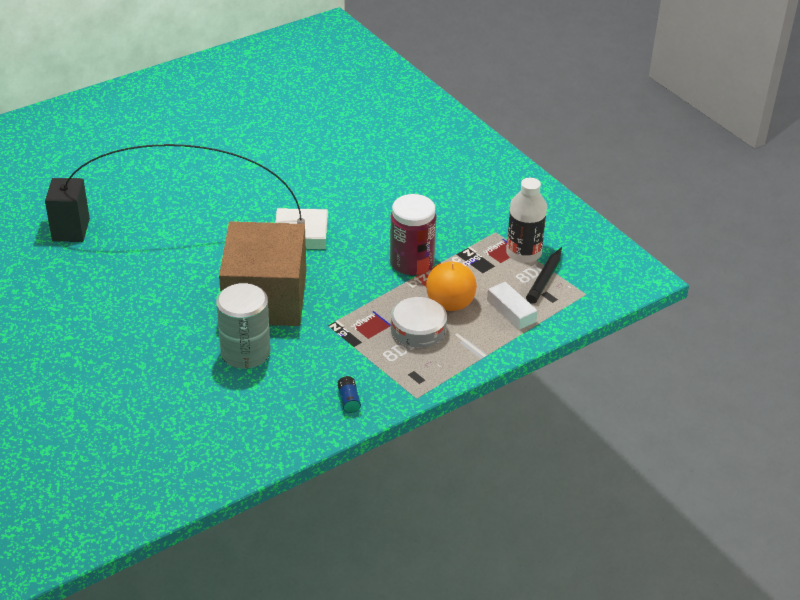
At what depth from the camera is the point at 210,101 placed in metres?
2.62

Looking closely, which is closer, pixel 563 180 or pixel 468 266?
pixel 468 266

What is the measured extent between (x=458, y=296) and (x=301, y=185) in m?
0.43

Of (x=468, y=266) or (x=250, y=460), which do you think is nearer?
(x=250, y=460)

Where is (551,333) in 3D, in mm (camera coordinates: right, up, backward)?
(232, -51, -2162)

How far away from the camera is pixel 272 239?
2.16m

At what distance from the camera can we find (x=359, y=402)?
201.5 cm

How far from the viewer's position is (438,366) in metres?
2.10

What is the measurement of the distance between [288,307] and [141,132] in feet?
1.94

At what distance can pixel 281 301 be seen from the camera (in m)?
2.13

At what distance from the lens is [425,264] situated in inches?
88.31

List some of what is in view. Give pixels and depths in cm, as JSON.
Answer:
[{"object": "battery", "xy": [349, 394], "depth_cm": 201.7}, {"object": "can", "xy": [243, 325], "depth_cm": 202.7}]

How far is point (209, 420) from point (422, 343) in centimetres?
34.1

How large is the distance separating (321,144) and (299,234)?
0.39m

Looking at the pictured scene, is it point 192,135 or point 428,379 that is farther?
point 192,135

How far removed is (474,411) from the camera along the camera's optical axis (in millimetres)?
3134

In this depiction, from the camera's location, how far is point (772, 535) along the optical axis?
2.89m

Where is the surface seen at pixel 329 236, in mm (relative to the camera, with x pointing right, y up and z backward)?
(-116, 105, -2328)
